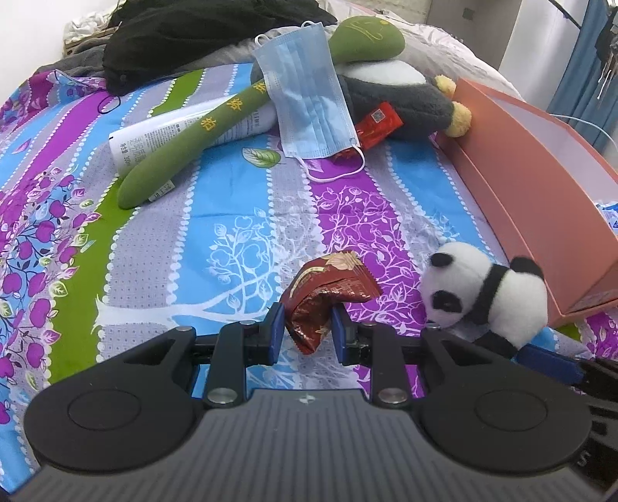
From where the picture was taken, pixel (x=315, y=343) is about 14.7 centimetres away.
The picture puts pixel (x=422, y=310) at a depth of 21.0 centimetres.
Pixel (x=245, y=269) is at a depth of 22.1 centimetres.
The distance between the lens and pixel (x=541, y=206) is 21.2 centimetres.
